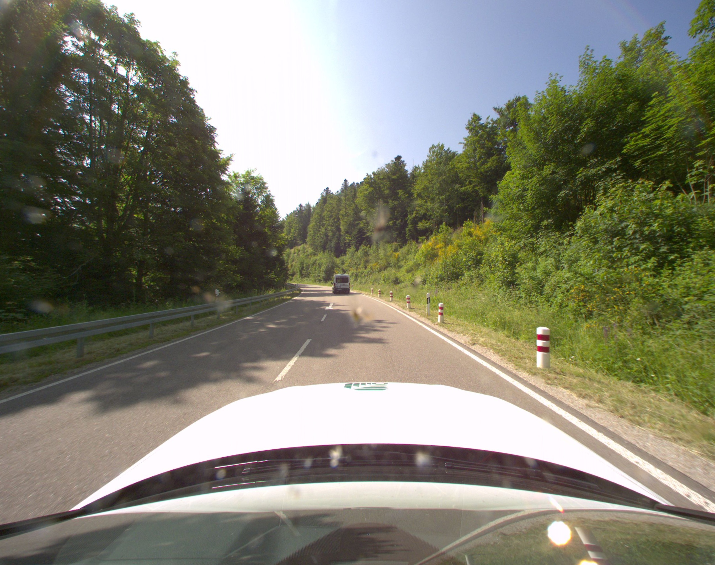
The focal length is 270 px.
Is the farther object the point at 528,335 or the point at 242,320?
the point at 242,320

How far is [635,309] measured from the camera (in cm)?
543

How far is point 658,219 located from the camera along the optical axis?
7.00 m

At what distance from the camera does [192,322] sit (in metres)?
10.9

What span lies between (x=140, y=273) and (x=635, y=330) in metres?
27.0

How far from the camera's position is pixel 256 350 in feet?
20.4

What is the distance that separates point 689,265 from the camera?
19.5 feet

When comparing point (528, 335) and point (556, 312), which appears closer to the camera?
point (528, 335)

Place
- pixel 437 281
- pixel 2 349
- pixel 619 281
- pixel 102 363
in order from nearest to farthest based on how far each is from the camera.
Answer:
pixel 2 349
pixel 102 363
pixel 619 281
pixel 437 281

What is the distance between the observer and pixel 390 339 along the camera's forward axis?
282 inches

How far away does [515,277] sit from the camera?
449 inches

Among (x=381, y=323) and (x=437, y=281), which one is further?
(x=437, y=281)

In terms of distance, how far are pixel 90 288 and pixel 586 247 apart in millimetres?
24783

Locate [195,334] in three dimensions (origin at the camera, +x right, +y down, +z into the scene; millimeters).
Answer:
(-5246, 1667, 8418)

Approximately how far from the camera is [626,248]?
736 cm

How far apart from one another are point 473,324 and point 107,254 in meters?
22.3

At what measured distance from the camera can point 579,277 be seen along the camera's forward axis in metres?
7.12

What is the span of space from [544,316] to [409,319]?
4.62 m

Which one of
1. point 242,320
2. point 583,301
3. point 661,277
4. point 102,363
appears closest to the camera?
point 102,363

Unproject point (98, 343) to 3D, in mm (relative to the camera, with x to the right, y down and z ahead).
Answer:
(-7475, 1741, 7571)

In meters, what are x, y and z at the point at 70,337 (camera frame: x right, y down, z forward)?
(-5.87, 1.12, 5.37)

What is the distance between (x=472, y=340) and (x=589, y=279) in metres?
3.45

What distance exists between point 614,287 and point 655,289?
0.69 metres
